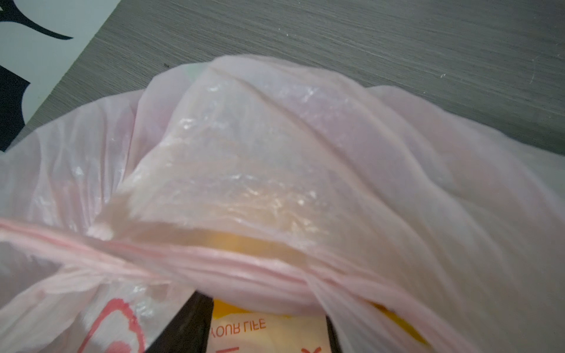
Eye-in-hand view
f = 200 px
Can you tell me which is farther away, the surface at (80, 25) or the surface at (463, 31)?
the surface at (80, 25)
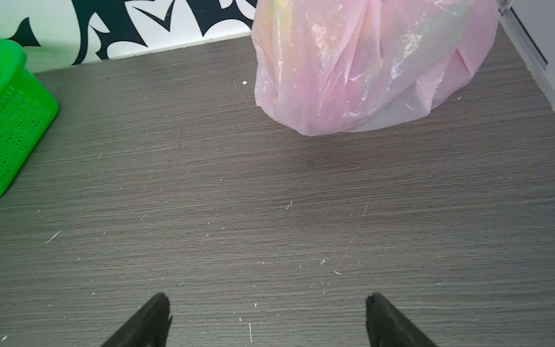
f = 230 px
Can you tell me which is farther away, the surface at (423, 113) or the surface at (78, 47)?
the surface at (78, 47)
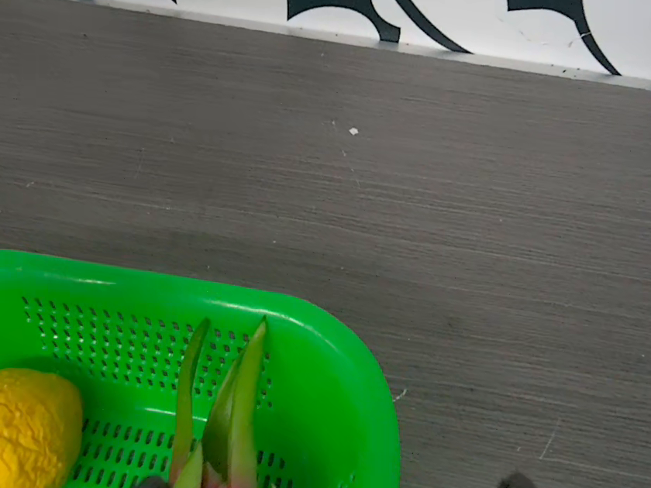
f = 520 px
Can you tell me which is farther away, the surface at (332, 3) or the surface at (190, 146)?
the surface at (332, 3)
